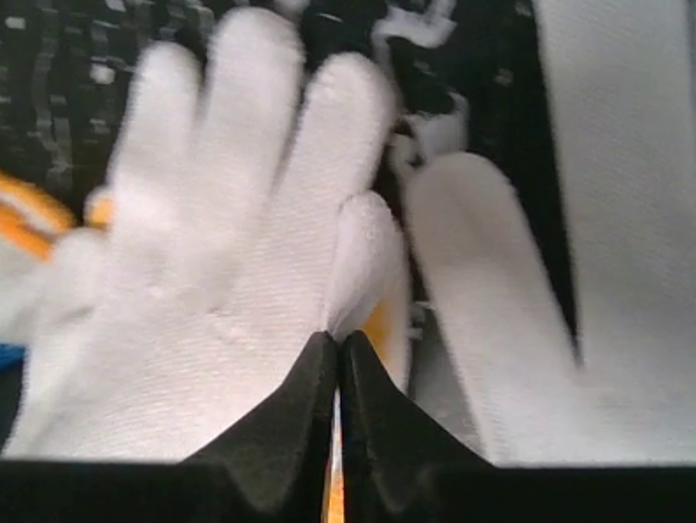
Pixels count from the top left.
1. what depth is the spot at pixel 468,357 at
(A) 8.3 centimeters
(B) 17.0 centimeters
(B) 17.0 centimeters
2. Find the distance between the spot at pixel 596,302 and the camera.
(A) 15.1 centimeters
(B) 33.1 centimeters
(A) 15.1 centimeters
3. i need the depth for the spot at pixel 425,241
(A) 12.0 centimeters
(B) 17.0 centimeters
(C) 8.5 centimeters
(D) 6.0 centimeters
(B) 17.0 centimeters
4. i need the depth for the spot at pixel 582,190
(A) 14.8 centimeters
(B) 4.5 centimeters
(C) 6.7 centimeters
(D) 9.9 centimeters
(A) 14.8 centimeters
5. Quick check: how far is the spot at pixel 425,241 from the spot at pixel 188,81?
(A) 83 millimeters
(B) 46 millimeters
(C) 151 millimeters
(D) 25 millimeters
(A) 83 millimeters
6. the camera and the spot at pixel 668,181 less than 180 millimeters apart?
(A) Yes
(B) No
(A) Yes
